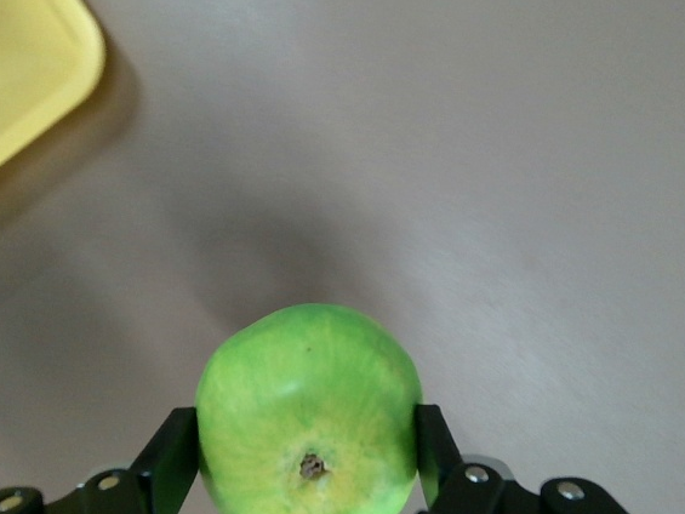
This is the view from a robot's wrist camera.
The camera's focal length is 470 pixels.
[request] Report the depth value at the spot at pixel (300,4).
[reply] about 11.4 in
[request] How far from the camera would you say the spot at pixel (652,125) is?
[reply] about 10.8 in
[request] what's the real distance the spot at pixel (7,243) to the spot at pixel (354,222)
[reply] about 9.2 in
